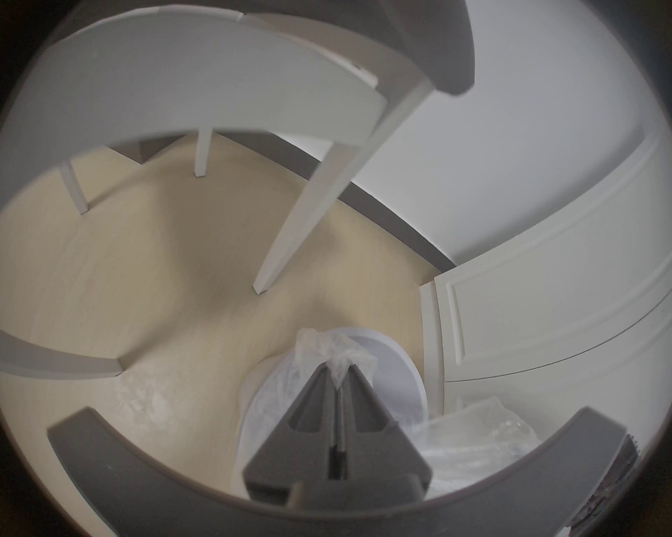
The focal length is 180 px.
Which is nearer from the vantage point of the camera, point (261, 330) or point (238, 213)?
point (261, 330)

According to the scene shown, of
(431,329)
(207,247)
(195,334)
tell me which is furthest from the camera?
(431,329)

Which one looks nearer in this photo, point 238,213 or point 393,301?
point 238,213

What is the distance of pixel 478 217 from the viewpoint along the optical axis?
63.2 cm

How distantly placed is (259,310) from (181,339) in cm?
16.5

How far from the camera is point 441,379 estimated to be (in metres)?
0.480

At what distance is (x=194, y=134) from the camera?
1.395 feet

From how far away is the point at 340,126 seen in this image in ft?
0.296

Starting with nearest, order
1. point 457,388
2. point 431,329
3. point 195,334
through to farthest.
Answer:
point 195,334
point 457,388
point 431,329

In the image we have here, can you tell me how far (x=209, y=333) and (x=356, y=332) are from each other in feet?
0.929

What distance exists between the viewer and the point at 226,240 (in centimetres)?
37.9

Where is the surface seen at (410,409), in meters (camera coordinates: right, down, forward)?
(0.102, 0.193, 0.198)

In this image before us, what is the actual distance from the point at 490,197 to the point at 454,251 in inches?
13.12

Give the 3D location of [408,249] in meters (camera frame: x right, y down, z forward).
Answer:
(0.356, -0.096, 0.845)

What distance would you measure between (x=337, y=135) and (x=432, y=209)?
699mm

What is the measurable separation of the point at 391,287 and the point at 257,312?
46.6 cm

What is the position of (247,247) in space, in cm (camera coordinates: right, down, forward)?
(-21.0, -5.2, 40.4)

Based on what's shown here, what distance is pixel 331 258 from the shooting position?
540 millimetres

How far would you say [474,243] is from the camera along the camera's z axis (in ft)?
2.447

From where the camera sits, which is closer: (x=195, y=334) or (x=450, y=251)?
(x=195, y=334)

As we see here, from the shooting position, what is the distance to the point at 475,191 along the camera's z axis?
54.4 cm

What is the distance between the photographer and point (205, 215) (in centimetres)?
36.8

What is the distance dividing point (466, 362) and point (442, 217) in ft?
1.831
